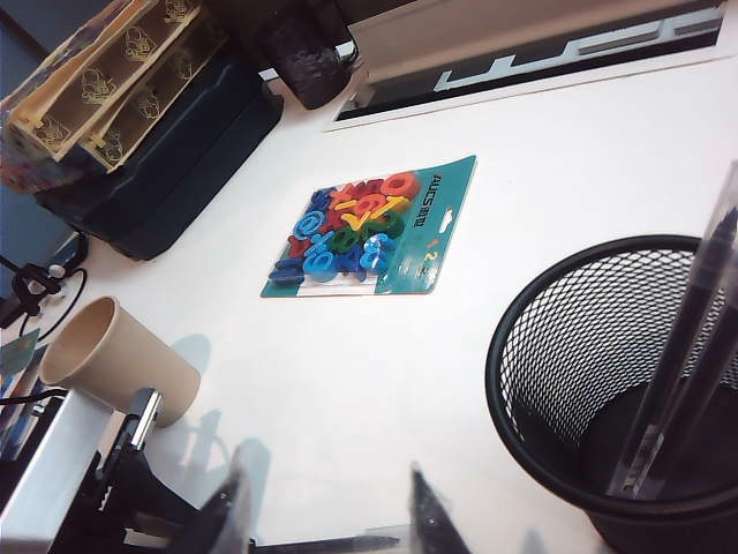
The camera is separated from point (x=649, y=312) by 7.8 in.
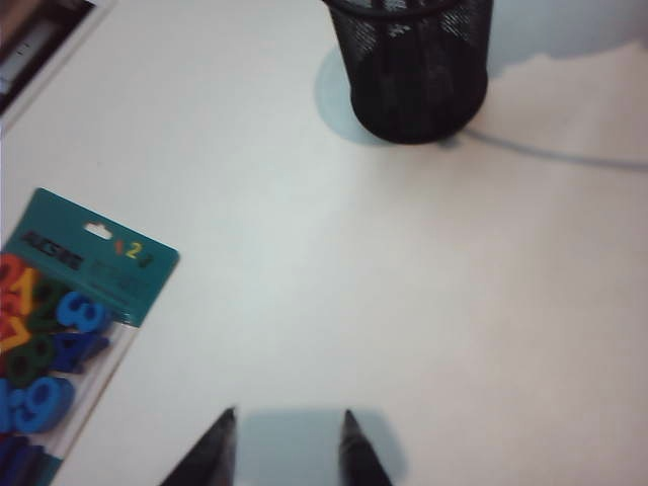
The camera is separated from point (x=275, y=160) by 11.5 in.
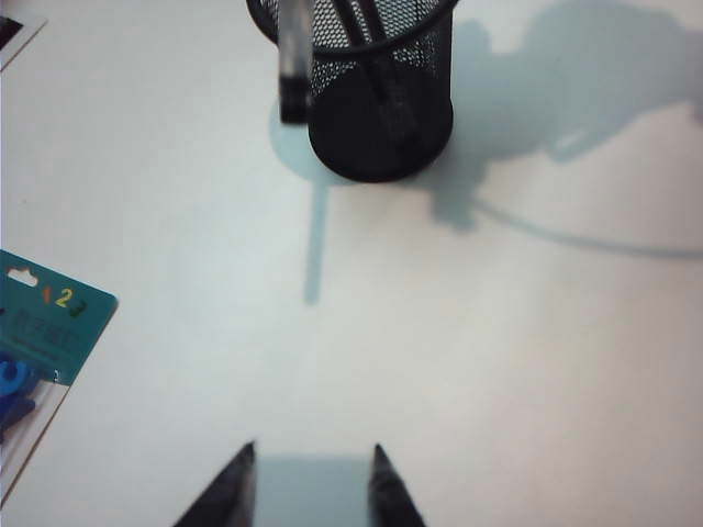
The camera is separated from point (x=422, y=493) by 8.5 in.
